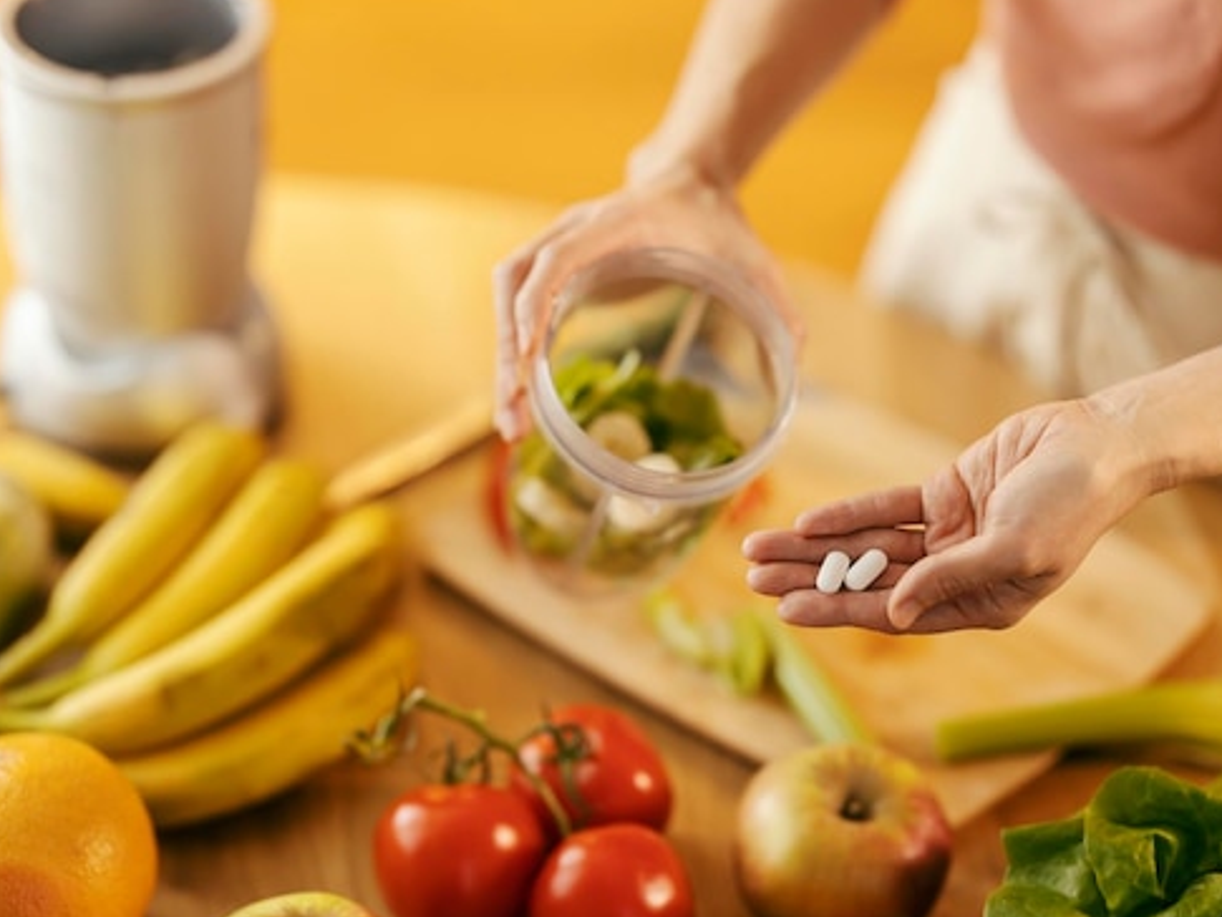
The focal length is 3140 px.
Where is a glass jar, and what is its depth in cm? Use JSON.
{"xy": [646, 416], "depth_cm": 115.9}
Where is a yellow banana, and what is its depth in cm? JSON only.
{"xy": [228, 646], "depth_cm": 116.5}
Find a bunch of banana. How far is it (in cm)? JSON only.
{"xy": [210, 631], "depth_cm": 118.0}
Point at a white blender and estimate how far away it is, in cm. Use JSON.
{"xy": [132, 195], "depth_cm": 122.8}
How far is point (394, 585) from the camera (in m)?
1.248
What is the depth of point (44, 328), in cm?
130.1
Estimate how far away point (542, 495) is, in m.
1.179
